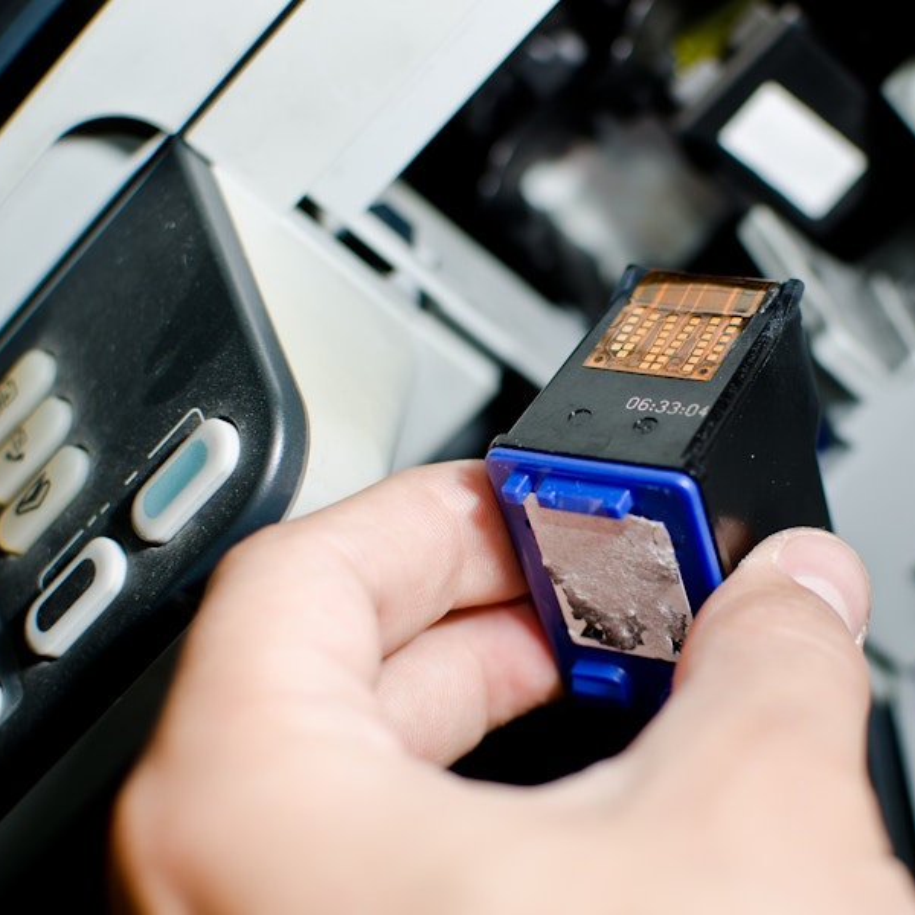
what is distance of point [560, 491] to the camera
196 mm.
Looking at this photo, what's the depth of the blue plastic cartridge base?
207 mm.
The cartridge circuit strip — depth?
218 mm.
